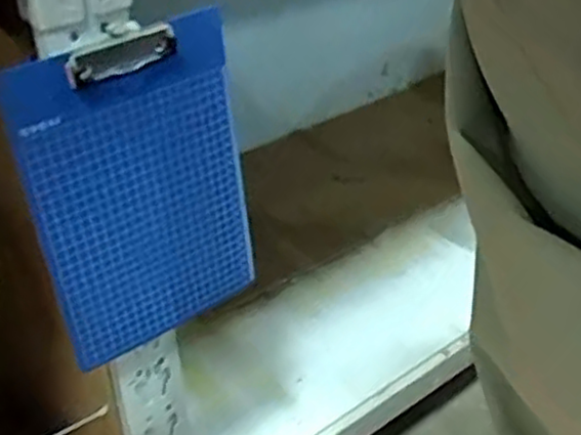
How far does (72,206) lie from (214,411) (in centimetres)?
51.6

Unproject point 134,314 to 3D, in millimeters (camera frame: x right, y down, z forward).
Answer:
(-147, 92, 696)

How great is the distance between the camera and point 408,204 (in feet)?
4.866

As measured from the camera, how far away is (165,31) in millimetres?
577

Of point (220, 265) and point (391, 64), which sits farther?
point (391, 64)

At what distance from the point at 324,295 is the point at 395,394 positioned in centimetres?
20.4

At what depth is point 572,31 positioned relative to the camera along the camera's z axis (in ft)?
0.676

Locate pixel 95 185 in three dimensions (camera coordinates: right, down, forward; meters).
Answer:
(-0.161, -0.026, 0.611)

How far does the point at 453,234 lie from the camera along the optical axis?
126.3 centimetres

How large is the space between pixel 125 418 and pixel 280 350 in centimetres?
40.0

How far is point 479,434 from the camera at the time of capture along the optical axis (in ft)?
3.926

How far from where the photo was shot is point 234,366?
3.603 ft

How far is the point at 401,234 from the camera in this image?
1.299 m

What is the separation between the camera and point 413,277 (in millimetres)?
1224

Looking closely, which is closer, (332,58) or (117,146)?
(117,146)

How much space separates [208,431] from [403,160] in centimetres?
73.3

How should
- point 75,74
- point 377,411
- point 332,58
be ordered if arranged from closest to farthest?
point 75,74, point 377,411, point 332,58

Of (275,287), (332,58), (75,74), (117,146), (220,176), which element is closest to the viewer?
(75,74)

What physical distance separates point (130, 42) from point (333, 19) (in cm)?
84.0

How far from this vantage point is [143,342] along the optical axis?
0.720m

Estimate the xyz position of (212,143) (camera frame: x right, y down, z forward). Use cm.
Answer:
(-7.0, -6.7, 67.1)

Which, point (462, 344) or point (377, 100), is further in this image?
point (377, 100)

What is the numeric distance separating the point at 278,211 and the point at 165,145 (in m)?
0.729
